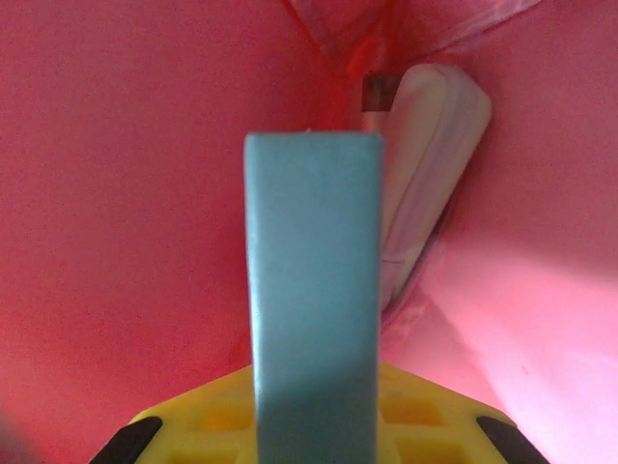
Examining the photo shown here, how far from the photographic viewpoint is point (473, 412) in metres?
0.063

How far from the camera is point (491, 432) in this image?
0.057 m

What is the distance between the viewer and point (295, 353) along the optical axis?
0.049m

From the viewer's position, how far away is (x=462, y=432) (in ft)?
0.188

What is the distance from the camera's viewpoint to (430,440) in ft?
0.186

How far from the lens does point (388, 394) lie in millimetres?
70

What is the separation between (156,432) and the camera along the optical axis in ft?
0.194

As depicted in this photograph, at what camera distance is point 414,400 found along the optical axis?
0.226 feet

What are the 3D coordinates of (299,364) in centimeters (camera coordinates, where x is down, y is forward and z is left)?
(1.7, 5.0, 0.1)

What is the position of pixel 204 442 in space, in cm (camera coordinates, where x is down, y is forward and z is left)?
(3.1, 5.7, 1.6)

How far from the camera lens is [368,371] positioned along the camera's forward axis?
5.0cm
